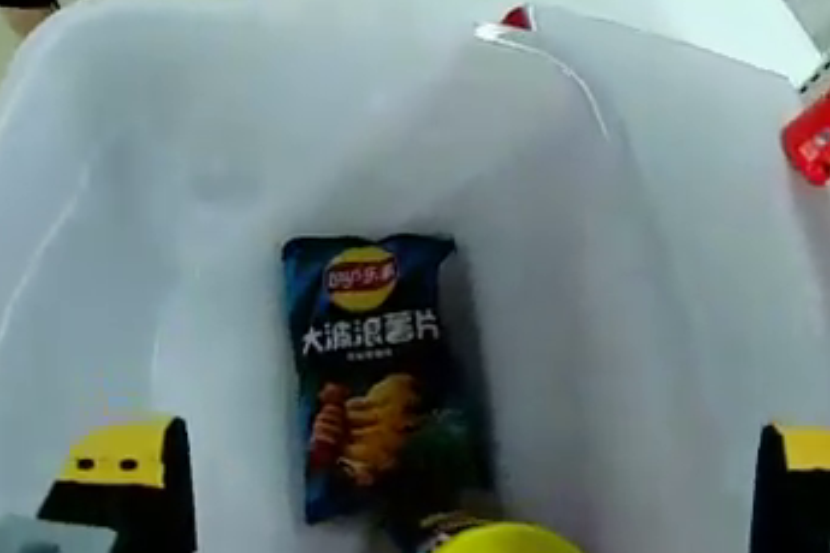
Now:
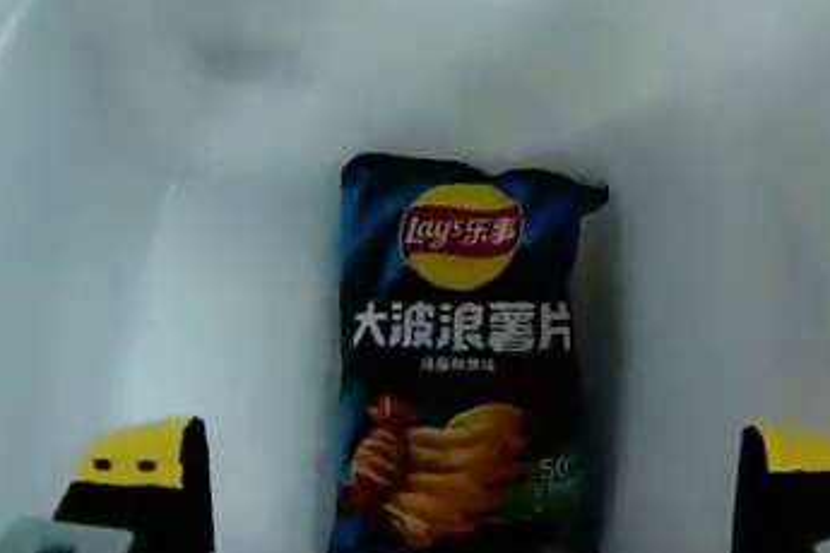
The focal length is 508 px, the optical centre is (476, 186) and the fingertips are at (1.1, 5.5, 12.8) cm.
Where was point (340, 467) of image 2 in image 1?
[304, 440]
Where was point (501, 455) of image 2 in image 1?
[405, 409]
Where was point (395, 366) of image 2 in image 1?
[331, 362]
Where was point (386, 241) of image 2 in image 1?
[315, 289]
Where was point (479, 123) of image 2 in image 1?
[364, 208]
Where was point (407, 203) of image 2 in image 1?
[325, 264]
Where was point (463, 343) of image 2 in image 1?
[371, 342]
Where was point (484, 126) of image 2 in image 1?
[367, 209]
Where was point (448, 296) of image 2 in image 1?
[358, 316]
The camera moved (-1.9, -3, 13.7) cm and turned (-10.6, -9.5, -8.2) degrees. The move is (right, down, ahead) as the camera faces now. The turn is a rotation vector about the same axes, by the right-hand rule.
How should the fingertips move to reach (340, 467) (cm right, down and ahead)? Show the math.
Match in image 1: (304, 440)
Lens distortion: large, but it has little effect on this depth
With the camera's turn undone = (304, 440) rotated by (10.6, 9.5, 8.2) degrees = (377, 305)
Parallax in y = 305 - 467 = -162 px
Pixels from centre = 305 - 186 = 119 px
Depth = (focal length * move down - pixels from centre * move ahead) / parallax = (508 * (-3) - 119 * 13.7) / (-162) = (-1524 - 1630.3) / (-162) = -3154.3 / (-162) = 19.5 cm
Right of the camera ~ -6.0 cm
Down from the camera ~ 12.6 cm
From the fingertips = (right, down, depth) - fingertips = (-6.0, 12.6, 19.5) - (1.1, 5.5, 12.8) = (-7.1, 7.1, 6.7) cm
Would the fingertips close on that exact spot? no
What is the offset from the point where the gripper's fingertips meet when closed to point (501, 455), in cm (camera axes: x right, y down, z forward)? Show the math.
Match in image 1: (405, 409)
Lens distortion: large, but it has little effect on this depth
With the camera's turn undone = (405, 409) rotated by (10.6, 9.5, 8.2) degrees = (469, 297)
Parallax in y = 297 - 455 = -158 px
Pixels from centre = 297 - 186 = 111 px
Depth = (focal length * move down - pixels from centre * move ahead) / parallax = (508 * (-3) - 111 * 13.7) / (-158) = (-1524 - 1520.7) / (-158) = -3044.7 / (-158) = 19.3 cm
Right of the camera ~ 1.0 cm
Down from the camera ~ 11.4 cm
From the fingertips = (right, down, depth) - fingertips = (1.0, 11.4, 19.3) - (1.1, 5.5, 12.8) = (-0.1, 5.9, 6.5) cm
Would the fingertips close on that exact spot? no
